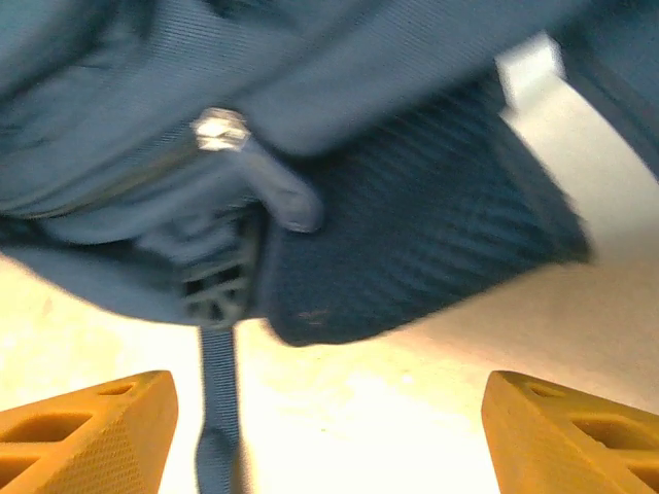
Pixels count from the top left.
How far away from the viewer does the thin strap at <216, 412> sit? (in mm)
Roughly 180 millimetres.
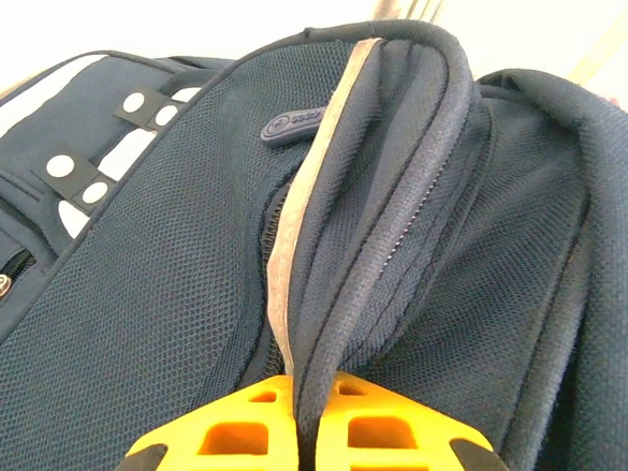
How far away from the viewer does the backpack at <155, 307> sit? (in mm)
Roughly 121 millimetres.
